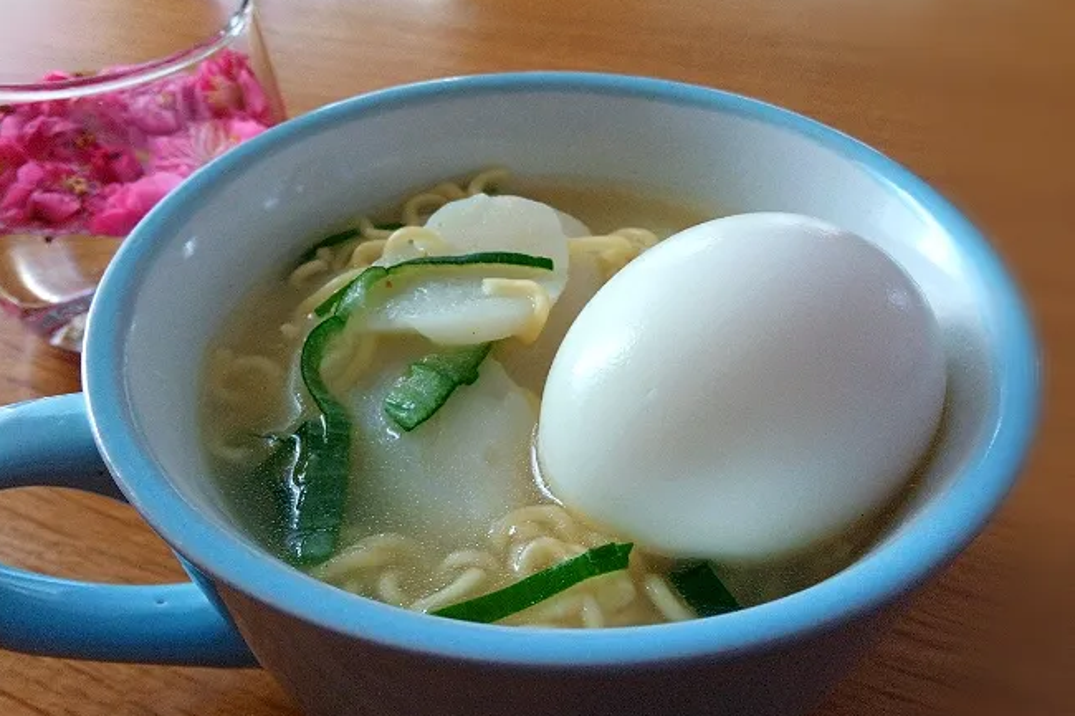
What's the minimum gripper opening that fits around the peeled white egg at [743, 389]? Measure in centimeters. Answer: roughly 4.6 cm
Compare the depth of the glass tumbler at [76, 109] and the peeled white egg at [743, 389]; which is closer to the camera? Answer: the peeled white egg
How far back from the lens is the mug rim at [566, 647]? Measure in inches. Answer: roughly 7.7 in
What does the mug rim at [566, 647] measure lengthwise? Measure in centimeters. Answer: roughly 11.5 cm
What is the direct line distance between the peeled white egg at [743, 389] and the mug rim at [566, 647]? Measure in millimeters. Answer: roughly 54 mm
